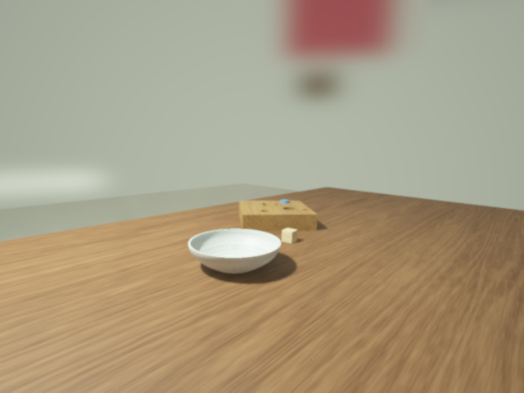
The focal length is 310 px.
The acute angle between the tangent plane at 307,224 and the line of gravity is 0°.
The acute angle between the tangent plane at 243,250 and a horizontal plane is 32°.
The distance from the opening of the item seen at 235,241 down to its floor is 1.6 in.
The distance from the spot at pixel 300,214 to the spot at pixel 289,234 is 4.5 in.
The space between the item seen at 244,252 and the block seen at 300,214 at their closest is 5.5 in.
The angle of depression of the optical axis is 9°.
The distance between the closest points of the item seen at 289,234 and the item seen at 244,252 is 3.7 in.
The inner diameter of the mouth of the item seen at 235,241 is 6.4 in.
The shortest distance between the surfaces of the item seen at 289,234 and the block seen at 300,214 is 2.6 in.
